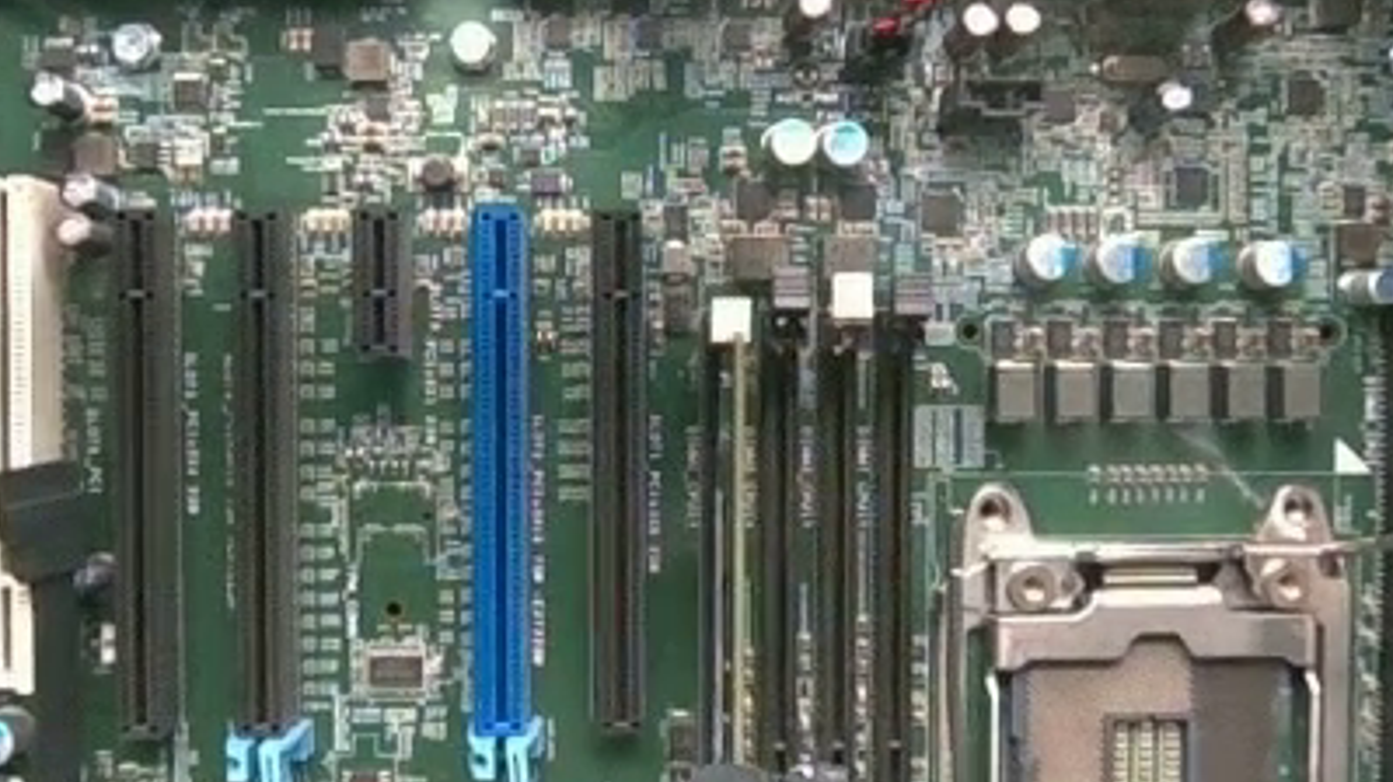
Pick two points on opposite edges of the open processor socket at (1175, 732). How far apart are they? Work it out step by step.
Actual size ≈ 6.7 cm
Edges: (998, 735), (1350, 730)
Size in pixels = sqrt((1350 - 998)^2 + (735 - 730)^2) = 352 px
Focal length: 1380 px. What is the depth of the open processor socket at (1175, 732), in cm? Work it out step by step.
Distance from the camera = focal length * actual size / size in pixels = 1380 * 6.7 / 352 = 26.3 cm
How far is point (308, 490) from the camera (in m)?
0.246
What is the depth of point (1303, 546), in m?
0.248
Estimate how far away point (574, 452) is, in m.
0.248
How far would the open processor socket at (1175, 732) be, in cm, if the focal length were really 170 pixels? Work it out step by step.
Distance from the camera = focal length * actual size / size in pixels = 170 * 6.7 / 352 = 3.2 cm
